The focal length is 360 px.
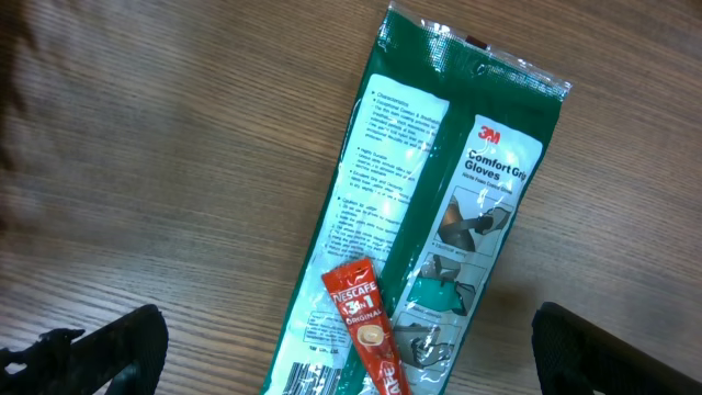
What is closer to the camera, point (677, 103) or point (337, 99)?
point (337, 99)

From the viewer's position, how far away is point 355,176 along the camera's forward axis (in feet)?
0.742

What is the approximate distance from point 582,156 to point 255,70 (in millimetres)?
238

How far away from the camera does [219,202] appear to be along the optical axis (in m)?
0.231

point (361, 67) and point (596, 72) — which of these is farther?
point (596, 72)

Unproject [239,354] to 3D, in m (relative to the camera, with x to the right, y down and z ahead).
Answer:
(-0.079, 0.110, 0.251)

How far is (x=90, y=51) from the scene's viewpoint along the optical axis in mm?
206

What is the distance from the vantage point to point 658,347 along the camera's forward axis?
29.9 cm

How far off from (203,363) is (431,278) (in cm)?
17.0

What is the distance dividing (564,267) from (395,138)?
0.563 feet

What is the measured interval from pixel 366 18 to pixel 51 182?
0.220 metres

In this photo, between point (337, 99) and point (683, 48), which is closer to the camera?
point (337, 99)

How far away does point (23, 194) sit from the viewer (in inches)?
8.46

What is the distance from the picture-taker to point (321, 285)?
23.6 cm

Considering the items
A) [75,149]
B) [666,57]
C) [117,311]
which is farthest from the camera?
[666,57]

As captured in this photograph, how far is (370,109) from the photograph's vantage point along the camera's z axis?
0.219 m

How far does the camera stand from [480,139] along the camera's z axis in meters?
0.228

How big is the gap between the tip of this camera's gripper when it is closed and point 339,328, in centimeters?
15.8

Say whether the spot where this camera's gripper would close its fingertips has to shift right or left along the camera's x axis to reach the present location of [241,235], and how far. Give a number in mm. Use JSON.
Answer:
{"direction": "left", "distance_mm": 72}

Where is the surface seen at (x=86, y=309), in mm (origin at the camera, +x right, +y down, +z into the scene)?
(-174, 73, 232)

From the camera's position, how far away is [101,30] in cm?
20.5

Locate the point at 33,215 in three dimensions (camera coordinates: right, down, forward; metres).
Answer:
(-0.196, 0.010, 0.218)

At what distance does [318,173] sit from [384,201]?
0.154 feet

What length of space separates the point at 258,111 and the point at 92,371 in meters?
0.181

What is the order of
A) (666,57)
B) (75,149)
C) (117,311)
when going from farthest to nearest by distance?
(666,57), (117,311), (75,149)

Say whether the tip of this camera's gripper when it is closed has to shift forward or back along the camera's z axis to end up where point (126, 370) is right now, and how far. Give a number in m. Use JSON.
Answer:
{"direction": "back", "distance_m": 0.018}

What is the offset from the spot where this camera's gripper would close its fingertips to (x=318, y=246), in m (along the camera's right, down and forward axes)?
(-0.020, -0.003, 0.135)
